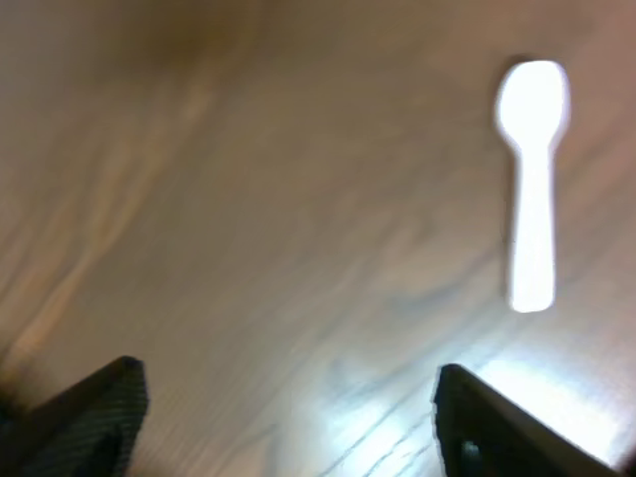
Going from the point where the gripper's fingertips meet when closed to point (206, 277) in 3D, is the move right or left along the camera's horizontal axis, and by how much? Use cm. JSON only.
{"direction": "left", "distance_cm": 7.4}

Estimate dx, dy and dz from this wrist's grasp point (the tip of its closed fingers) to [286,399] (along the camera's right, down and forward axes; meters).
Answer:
(-0.016, 0.083, 0.219)

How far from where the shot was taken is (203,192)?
30.2 centimetres

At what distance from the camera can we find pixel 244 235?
0.995 ft

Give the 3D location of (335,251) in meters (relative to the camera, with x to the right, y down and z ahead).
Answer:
(0.012, 0.009, 0.302)

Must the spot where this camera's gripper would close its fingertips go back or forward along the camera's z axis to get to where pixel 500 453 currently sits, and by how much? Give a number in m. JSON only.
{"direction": "back", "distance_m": 0.025}

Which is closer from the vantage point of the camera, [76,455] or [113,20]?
[76,455]

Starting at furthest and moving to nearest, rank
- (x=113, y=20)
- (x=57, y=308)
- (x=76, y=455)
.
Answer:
(x=57, y=308)
(x=113, y=20)
(x=76, y=455)

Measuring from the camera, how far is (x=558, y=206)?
0.294 m

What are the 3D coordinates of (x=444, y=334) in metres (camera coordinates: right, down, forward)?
(0.087, 0.067, 0.305)

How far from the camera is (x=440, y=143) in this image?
292mm

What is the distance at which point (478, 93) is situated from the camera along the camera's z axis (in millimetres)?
288

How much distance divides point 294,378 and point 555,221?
208 millimetres

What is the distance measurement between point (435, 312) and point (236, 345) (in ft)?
0.469

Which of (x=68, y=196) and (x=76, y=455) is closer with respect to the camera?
(x=76, y=455)

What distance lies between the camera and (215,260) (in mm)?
306

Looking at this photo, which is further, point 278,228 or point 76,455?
point 278,228

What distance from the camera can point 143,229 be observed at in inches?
12.04

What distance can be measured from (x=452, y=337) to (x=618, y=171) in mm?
151

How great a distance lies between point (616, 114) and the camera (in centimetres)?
28.7

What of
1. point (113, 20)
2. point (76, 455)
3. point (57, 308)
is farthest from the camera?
point (57, 308)

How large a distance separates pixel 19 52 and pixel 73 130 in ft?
0.230

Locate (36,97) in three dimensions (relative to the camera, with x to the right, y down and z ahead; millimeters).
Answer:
(-207, -104, 300)

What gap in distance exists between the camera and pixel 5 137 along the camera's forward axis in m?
0.303

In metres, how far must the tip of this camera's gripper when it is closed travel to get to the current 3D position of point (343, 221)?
0.212

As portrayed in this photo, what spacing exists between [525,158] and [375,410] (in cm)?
20.0

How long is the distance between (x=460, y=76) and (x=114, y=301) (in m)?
0.291
